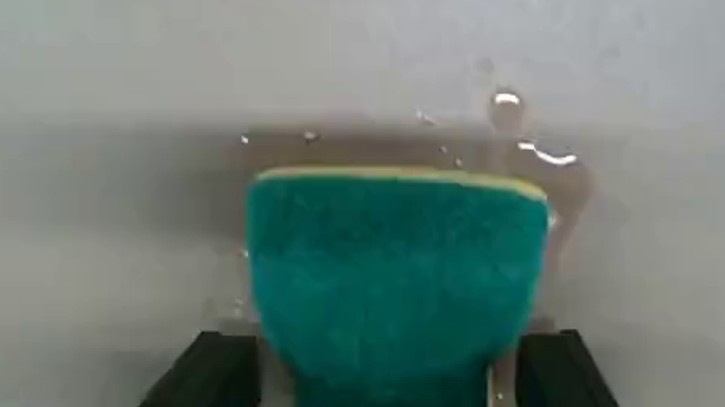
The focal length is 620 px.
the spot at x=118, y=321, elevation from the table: 0.0 cm
